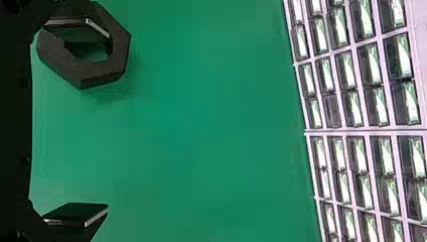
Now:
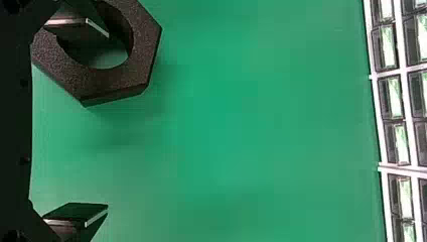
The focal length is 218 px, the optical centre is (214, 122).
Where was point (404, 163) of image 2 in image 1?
[318, 127]
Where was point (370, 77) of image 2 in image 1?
[293, 65]
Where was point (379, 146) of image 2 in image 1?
[303, 117]
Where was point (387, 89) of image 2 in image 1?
[304, 73]
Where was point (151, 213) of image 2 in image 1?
[131, 166]
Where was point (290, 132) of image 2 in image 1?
[233, 107]
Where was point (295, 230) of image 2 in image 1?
[241, 179]
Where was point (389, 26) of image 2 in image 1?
[300, 27]
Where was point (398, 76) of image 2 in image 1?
[310, 63]
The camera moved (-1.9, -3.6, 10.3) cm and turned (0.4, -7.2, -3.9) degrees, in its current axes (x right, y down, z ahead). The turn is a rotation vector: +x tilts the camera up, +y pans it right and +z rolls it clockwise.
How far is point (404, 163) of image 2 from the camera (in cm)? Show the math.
Match in image 1: (318, 127)
Lens distortion: small
With the camera's turn undone = (318, 127) rotated by (-0.4, 7.2, 3.9) degrees = (353, 137)
Disparity in x = 353 − 404 = -51 px
Pixels from centre = 353 − 214 = 139 px
Depth = (focal length × move right − pixels from centre × move ahead) ÷ disparity = (218 × (-1.9) − 139 × 10.3) ÷ (-51) = (-414.2 − 1431.7) ÷ (-51) = -1845.9 ÷ (-51) = 36.2 cm
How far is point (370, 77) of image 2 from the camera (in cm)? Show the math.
Match in image 1: (293, 65)
Lens distortion: small
With the camera's turn undone = (293, 65) rotated by (-0.4, 7.2, 3.9) degrees = (329, 70)
Disparity in x = 329 − 370 = -41 px
Pixels from centre = 329 − 214 = 115 px
Depth = (focal length × move right − pixels from centre × move ahead) ÷ disparity = (218 × (-1.9) − 115 × 10.3) ÷ (-41) = (-414.2 − 1184.5) ÷ (-41) = -1598.7 ÷ (-41) = 39.0 cm
